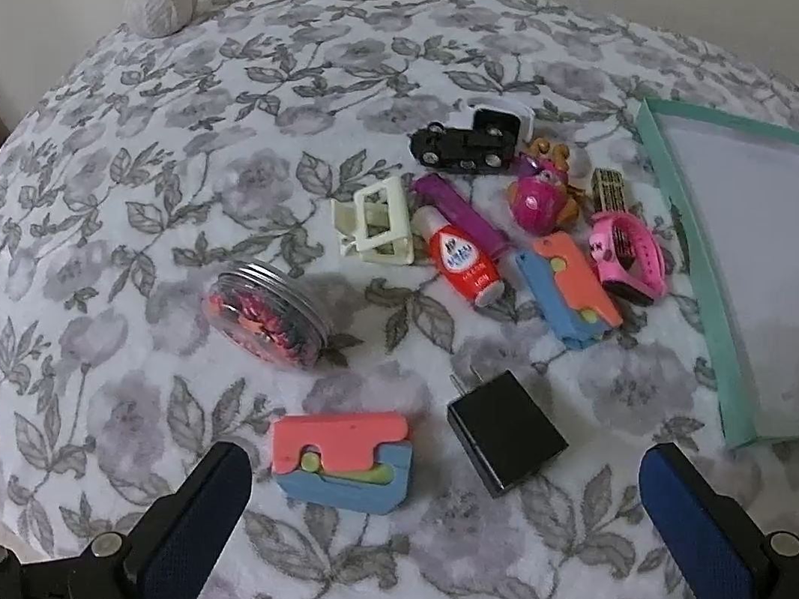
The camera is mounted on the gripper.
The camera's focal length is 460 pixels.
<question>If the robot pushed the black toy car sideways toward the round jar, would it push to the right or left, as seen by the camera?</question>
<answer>left</answer>
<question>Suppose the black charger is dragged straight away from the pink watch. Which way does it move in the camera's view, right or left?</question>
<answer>left</answer>
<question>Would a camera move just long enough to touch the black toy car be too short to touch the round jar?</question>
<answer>no</answer>
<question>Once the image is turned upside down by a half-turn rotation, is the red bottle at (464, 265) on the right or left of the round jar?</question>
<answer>left</answer>
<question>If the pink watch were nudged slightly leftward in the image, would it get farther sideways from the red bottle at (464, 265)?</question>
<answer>no</answer>
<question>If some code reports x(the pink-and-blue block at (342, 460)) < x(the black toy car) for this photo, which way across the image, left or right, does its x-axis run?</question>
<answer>right</answer>
